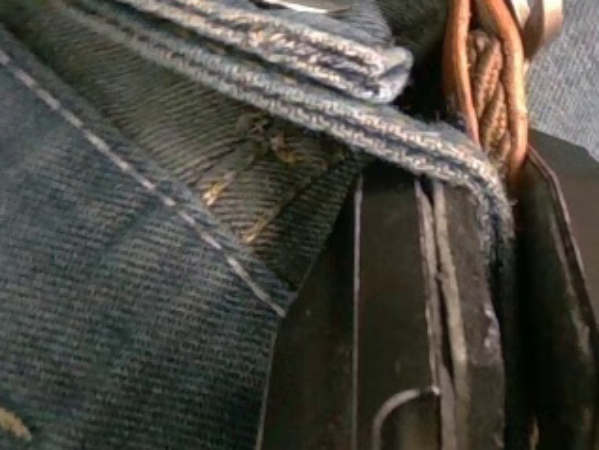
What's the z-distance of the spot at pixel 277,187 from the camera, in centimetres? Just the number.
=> 9.9
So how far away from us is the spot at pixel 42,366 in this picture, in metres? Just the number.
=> 0.095
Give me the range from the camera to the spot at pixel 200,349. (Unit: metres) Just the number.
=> 0.094
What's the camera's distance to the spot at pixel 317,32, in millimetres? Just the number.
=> 78
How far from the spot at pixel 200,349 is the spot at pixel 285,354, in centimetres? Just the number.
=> 3.1
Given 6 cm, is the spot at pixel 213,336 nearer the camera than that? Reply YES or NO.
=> NO
